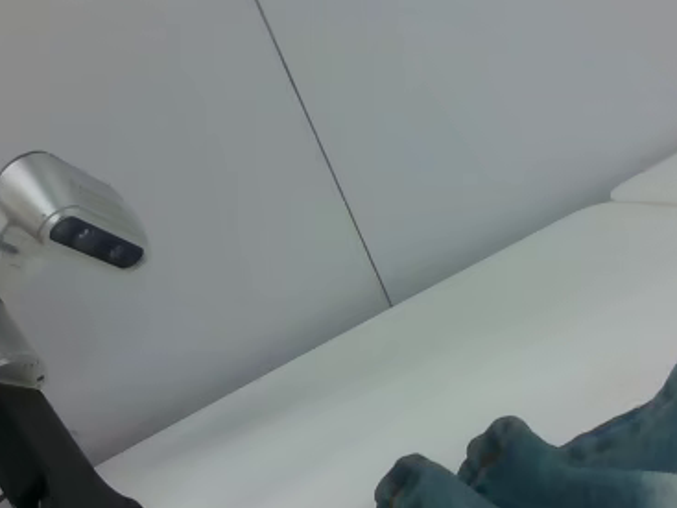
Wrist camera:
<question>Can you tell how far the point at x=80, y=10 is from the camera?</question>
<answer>Looks like 32.4 inches.</answer>
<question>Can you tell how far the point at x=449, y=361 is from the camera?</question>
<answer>Looks like 29.4 inches.</answer>
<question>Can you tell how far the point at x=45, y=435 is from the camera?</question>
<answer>Looks like 20.1 inches.</answer>
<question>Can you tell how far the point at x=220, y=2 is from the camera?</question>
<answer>Looks like 33.5 inches.</answer>
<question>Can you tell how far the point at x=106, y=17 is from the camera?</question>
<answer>Looks like 32.7 inches.</answer>
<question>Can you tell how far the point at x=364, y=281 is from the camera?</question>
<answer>Looks like 36.4 inches.</answer>
